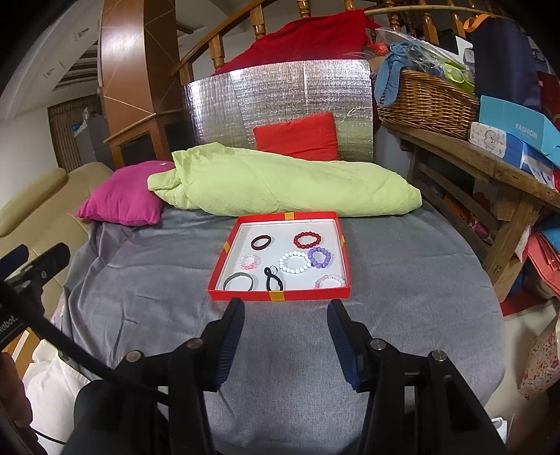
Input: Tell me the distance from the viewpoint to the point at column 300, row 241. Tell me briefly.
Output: Looks like 51.1 centimeters.
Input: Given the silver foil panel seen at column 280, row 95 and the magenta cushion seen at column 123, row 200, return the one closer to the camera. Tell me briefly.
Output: Looks like the magenta cushion.
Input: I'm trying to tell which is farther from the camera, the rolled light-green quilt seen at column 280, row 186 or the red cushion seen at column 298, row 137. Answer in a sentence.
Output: The red cushion, it's more distant.
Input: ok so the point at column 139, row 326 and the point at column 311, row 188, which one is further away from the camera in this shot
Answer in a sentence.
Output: The point at column 311, row 188 lies farther out.
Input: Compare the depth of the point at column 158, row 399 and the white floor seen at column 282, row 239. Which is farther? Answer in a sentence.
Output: The white floor seen at column 282, row 239, it's more distant.
